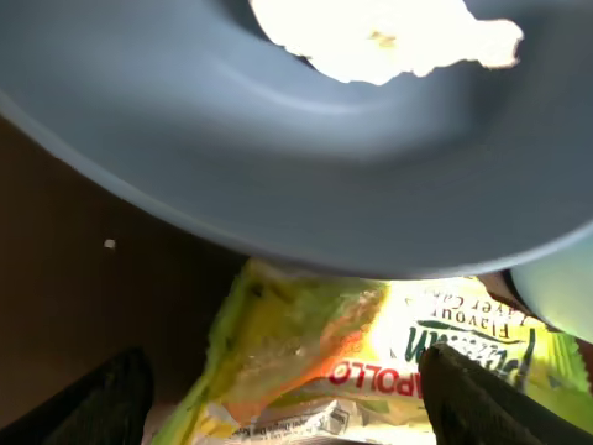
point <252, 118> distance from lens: 4.4 inches.
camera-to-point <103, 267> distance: 4.0 inches.
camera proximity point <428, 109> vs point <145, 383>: Point <145, 383>.
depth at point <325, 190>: 3.9 inches.
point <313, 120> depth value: 4.6 inches.
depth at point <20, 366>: 3.8 inches.
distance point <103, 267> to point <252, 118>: 2.2 inches.
